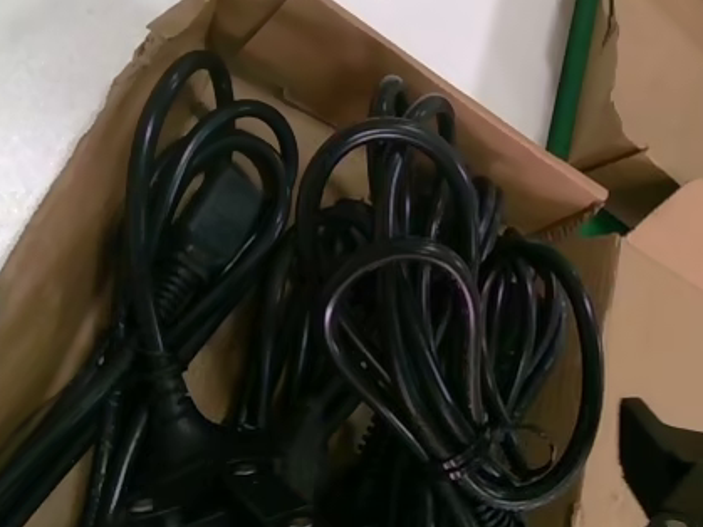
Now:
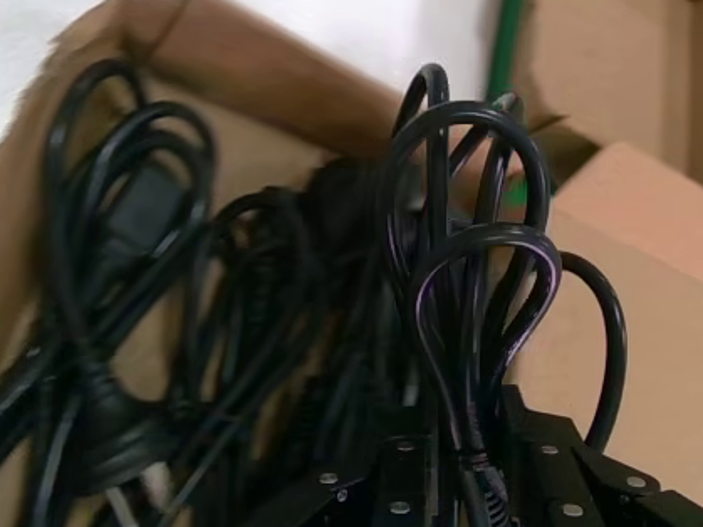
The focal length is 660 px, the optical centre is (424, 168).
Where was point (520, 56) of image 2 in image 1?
[597, 83]
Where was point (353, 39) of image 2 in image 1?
[427, 52]
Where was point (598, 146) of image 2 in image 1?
[677, 183]
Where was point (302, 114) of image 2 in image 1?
hidden
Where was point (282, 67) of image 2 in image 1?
[373, 75]
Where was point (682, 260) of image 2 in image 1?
out of view
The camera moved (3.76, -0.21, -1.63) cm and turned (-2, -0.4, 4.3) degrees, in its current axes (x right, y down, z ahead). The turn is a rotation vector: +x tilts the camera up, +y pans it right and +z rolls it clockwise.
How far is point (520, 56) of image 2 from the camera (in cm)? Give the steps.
In image 1: (597, 83)
Lens distortion: small
Without the rotation = (597, 83) rotated by (2, 0.4, -4.3) degrees = (595, 46)
Parallax in x = 595 - 520 = 75 px
Pixels from centre = 595 - 424 = 171 px
Depth = (focal length * move right - pixels from centre * move ahead) / parallax = (660 * 3.76 - 171 * (-1.63)) / 75 = (2481.6 - (-278.73)) / 75 = 2760.33 / 75 = 36.8 cm
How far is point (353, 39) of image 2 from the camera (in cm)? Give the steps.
In image 1: (427, 52)
Lens distortion: small
Without the rotation = (427, 52) rotated by (2, 0.4, -4.3) degrees = (422, 28)
Parallax in x = 422 - 353 = 69 px
Pixels from centre = 422 - 424 = -2 px
Depth = (focal length * move right - pixels from centre * move ahead) / parallax = (660 * 3.76 - (-2) * (-1.63)) / 69 = (2481.6 - 3.26) / 69 = 2478.34 / 69 = 35.9 cm
